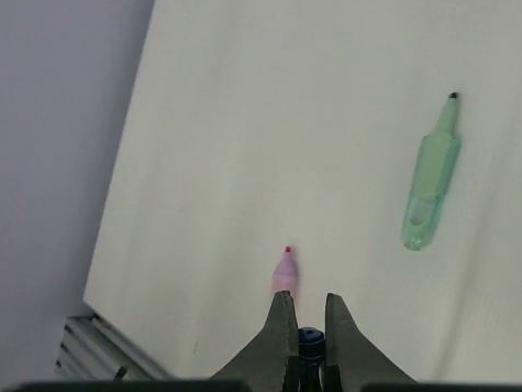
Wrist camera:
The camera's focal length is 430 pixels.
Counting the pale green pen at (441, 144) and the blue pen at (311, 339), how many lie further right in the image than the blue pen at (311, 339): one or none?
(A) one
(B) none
(A) one
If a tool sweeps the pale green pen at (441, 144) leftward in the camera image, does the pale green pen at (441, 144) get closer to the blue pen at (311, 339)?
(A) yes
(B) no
(A) yes
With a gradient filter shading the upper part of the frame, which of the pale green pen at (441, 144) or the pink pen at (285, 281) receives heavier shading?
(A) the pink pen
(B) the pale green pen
(B) the pale green pen
